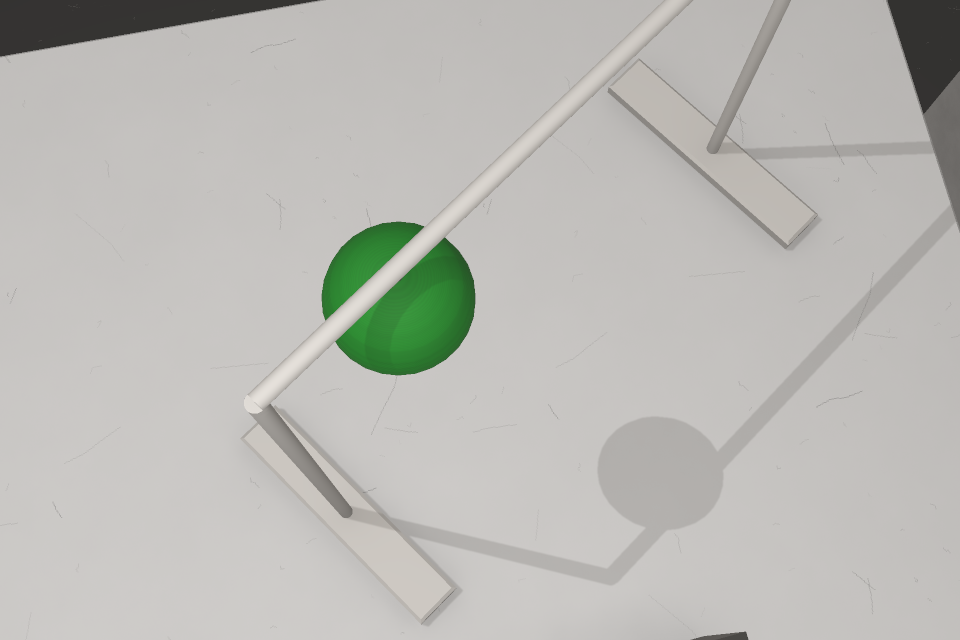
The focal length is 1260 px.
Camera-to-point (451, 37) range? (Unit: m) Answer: around 0.866 meters
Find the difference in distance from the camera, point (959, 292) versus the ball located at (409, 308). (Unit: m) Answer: around 0.351 meters
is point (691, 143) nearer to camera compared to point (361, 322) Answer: no
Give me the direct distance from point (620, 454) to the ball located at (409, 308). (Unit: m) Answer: around 0.353 meters
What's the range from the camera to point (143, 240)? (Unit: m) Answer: around 0.826 meters
